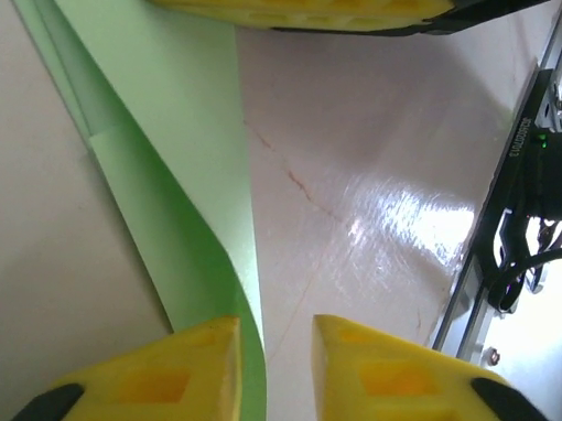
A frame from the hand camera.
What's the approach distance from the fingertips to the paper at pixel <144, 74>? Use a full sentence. Along the tool axis, the paper at pixel <144, 74> sits beyond the tool tip by 26 millimeters.
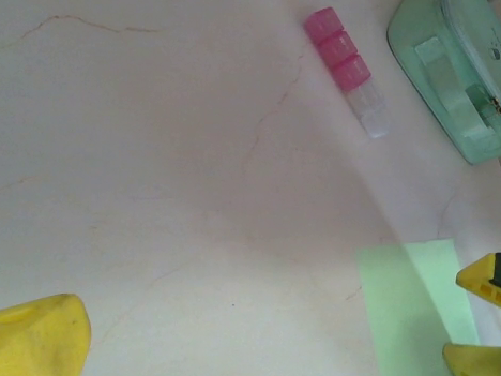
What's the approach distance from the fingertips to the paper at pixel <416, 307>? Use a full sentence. Along the tool axis, the paper at pixel <416, 307> sits beyond the tool tip by 237 millimeters.
